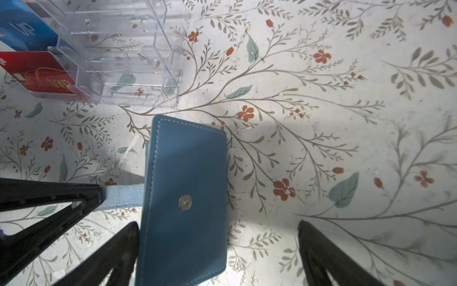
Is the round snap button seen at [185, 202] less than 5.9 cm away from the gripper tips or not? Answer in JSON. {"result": true}
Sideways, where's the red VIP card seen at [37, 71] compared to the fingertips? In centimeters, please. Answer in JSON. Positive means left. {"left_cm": 19.6}
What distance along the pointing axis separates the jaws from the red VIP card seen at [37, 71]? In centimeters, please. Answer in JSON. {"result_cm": 12.6}
